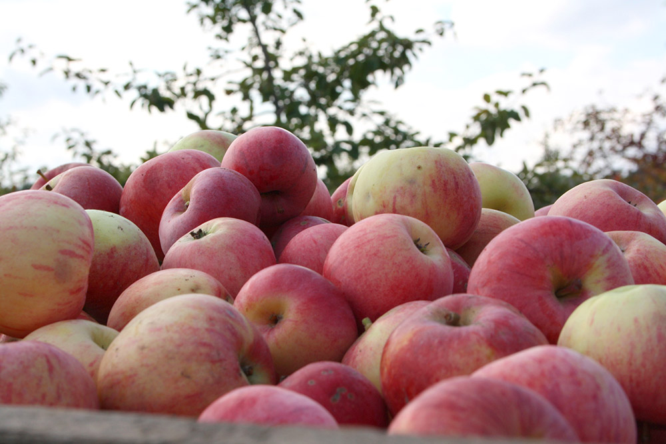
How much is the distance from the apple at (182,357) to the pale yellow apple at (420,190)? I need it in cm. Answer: 21.4
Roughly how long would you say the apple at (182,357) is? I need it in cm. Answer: 7.0
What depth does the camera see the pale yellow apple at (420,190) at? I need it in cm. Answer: 53.3
